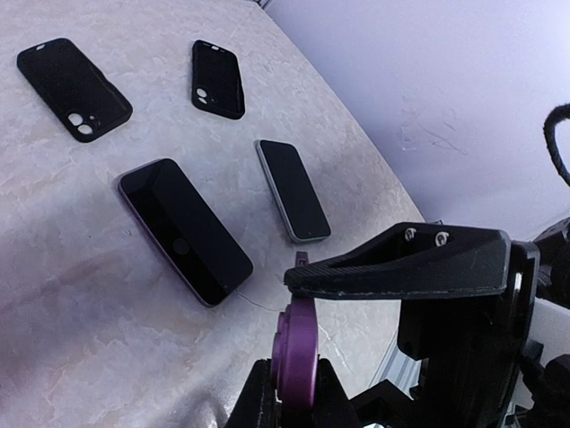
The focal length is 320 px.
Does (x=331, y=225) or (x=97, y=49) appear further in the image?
(x=331, y=225)

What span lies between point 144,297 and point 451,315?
22.4 cm

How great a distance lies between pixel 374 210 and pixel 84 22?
0.540 metres

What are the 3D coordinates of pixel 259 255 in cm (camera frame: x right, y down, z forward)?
(-2.7, 4.5, 33.6)

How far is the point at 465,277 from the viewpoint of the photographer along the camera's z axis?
0.094 m

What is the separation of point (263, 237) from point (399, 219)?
0.329 meters

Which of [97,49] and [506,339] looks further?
[97,49]

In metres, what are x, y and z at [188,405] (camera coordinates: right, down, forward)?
(-0.078, 0.155, 0.217)

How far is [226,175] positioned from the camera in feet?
1.170

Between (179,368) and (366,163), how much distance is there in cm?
49.6

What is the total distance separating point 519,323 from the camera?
10.2 cm

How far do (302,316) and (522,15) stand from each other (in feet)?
2.407

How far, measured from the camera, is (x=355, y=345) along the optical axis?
359 mm

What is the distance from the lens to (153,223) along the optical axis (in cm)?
26.5

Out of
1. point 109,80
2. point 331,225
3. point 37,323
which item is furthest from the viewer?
point 331,225

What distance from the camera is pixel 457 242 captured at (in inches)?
4.03

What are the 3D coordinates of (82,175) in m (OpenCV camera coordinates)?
(-0.184, -0.035, 0.246)

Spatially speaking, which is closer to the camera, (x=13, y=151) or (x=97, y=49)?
(x=13, y=151)

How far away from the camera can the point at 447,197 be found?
0.688 m

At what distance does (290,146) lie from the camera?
44.8cm

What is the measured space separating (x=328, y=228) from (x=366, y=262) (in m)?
0.294

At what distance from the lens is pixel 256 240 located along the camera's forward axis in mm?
342

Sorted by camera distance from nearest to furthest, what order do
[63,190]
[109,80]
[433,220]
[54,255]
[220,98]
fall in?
1. [54,255]
2. [63,190]
3. [109,80]
4. [220,98]
5. [433,220]
